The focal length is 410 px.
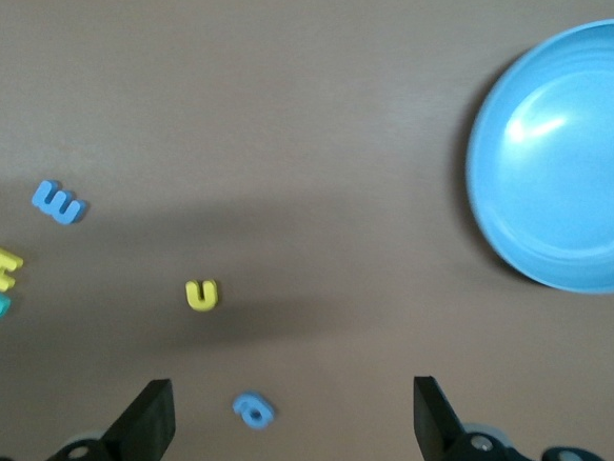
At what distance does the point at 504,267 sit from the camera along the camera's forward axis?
0.33m

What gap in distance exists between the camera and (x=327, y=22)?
1.017 ft

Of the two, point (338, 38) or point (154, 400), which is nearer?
point (154, 400)

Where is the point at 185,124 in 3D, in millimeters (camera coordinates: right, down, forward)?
(-97, -84, 329)

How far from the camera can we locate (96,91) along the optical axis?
329 millimetres

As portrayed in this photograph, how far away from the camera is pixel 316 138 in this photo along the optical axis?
0.32 metres

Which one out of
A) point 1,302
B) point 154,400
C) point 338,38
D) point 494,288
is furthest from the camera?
point 1,302

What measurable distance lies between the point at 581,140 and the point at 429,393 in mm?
277

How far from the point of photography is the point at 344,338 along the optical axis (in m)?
0.35

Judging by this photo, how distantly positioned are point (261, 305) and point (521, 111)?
0.853ft

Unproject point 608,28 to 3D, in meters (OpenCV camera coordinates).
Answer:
(0.212, -0.142, 0.279)

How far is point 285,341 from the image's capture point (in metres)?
0.35

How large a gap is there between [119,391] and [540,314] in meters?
0.38

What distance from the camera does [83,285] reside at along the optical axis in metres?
0.36

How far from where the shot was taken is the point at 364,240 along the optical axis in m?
0.34

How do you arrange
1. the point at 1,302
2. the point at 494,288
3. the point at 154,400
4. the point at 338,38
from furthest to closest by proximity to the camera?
the point at 1,302, the point at 494,288, the point at 338,38, the point at 154,400

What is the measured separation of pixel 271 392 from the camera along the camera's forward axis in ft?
1.19

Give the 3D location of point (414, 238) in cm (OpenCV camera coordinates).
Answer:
(8.8, 0.7, 33.2)

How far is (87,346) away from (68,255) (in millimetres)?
84

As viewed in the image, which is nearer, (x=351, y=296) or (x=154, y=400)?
(x=154, y=400)

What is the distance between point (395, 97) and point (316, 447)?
314 mm

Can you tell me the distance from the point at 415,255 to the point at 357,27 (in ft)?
0.60

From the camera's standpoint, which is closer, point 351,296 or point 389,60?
point 389,60
